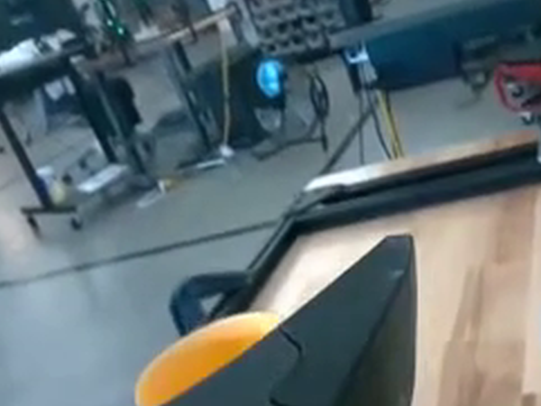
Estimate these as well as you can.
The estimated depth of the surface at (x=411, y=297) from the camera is ninety-one millimetres.
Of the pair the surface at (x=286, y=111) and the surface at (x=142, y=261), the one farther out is the surface at (x=286, y=111).
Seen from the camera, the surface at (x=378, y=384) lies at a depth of seventy-six millimetres.
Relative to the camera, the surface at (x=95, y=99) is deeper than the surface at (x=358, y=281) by four thousand three hundred fifty-one millimetres.
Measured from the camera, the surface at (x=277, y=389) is sixty-six millimetres away.
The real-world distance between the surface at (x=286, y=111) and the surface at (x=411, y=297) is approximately four thousand one hundred fifty-nine millimetres.
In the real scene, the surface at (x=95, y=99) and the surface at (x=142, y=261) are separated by one thousand two hundred twenty-six millimetres, point to point.
